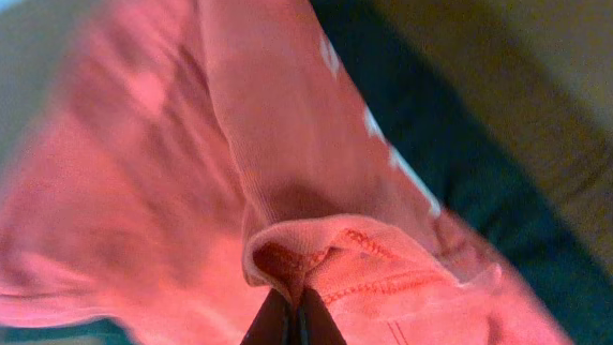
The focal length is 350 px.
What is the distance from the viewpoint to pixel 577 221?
255 mm

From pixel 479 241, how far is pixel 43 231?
317mm

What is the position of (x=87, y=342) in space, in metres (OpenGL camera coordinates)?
(-0.150, -0.117, -0.229)

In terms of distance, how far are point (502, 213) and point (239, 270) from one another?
19.1cm

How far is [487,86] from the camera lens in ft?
0.927

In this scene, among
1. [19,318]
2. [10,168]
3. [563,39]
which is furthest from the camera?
[563,39]

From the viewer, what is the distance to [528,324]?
22.6 centimetres

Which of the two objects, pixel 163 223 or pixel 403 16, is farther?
pixel 403 16

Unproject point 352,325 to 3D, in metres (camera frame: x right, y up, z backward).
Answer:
(0.028, -0.094, -0.213)

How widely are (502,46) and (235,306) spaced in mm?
290

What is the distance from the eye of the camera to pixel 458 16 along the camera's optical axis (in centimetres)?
30.1

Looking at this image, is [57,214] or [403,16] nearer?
[57,214]

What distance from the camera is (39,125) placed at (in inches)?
10.92

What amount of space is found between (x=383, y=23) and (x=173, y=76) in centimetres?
18.0

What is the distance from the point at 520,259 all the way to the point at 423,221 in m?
0.076

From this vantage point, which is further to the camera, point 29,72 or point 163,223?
point 29,72

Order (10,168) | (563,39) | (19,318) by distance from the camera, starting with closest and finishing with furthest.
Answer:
(19,318) < (10,168) < (563,39)

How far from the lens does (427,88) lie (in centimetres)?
28.0

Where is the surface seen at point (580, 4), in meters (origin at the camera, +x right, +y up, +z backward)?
(0.226, 0.138, -0.297)

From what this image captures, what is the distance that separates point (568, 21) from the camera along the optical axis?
29.4 centimetres

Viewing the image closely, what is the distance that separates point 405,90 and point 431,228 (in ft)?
0.366

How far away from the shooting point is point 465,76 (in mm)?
285

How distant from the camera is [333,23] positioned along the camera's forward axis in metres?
0.294
